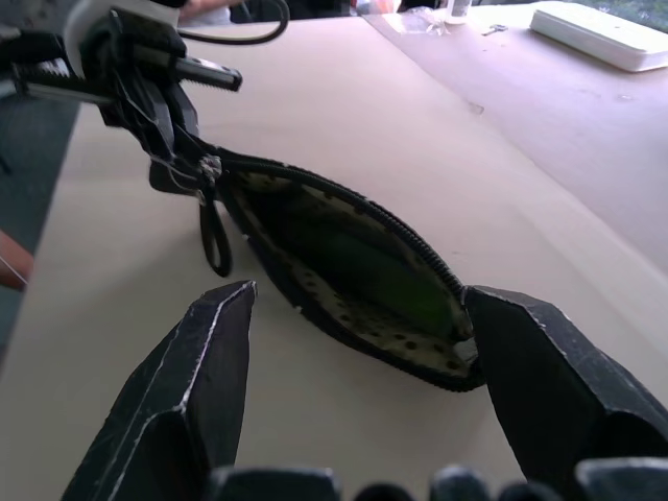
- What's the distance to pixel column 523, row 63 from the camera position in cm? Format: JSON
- {"estimate_cm": 48.9}
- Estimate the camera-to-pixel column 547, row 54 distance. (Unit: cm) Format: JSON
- {"estimate_cm": 50.5}
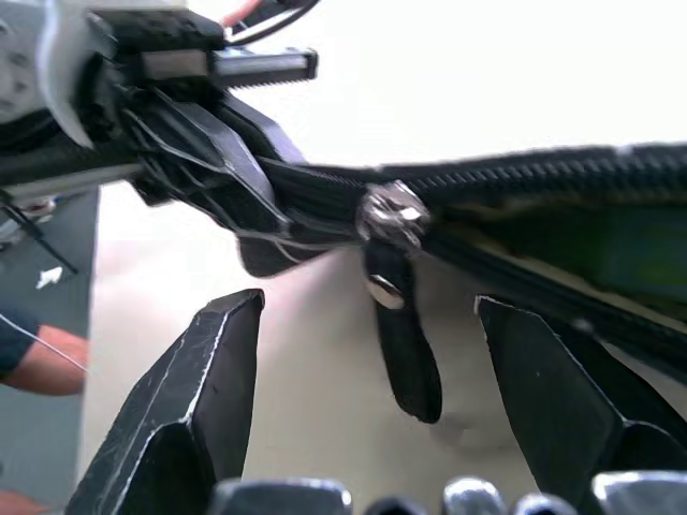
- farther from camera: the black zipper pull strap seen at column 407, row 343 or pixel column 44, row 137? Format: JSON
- {"estimate": "pixel column 44, row 137"}
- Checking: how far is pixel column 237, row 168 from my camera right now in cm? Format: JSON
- {"estimate_cm": 9.4}
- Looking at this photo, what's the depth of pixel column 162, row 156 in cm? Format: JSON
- {"estimate_cm": 11.1}
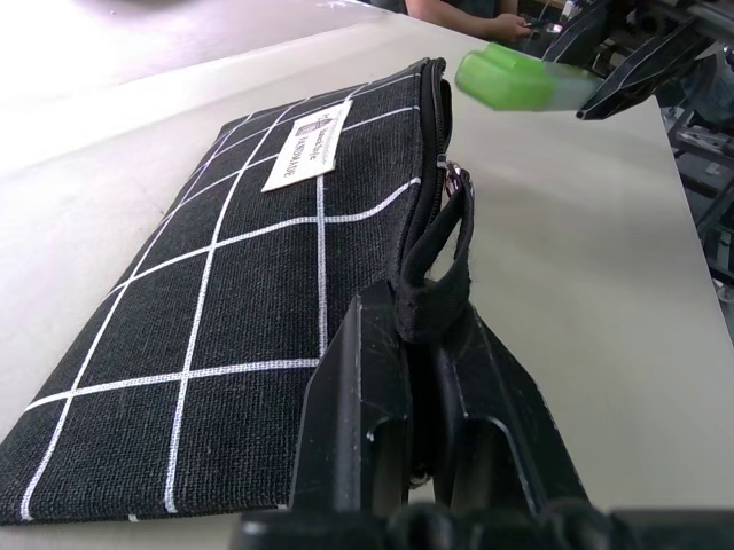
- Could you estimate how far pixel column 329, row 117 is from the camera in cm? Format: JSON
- {"estimate_cm": 18.4}
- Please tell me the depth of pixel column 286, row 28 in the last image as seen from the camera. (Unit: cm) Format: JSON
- {"estimate_cm": 45.7}
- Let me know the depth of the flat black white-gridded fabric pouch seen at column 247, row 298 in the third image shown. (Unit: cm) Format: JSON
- {"estimate_cm": 12.4}
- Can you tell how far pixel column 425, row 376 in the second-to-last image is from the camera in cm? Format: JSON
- {"estimate_cm": 9.4}
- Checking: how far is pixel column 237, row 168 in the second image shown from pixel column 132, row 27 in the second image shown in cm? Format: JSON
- {"estimate_cm": 5.7}
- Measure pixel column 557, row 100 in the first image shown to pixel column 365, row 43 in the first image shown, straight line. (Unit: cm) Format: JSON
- {"estimate_cm": 25.1}
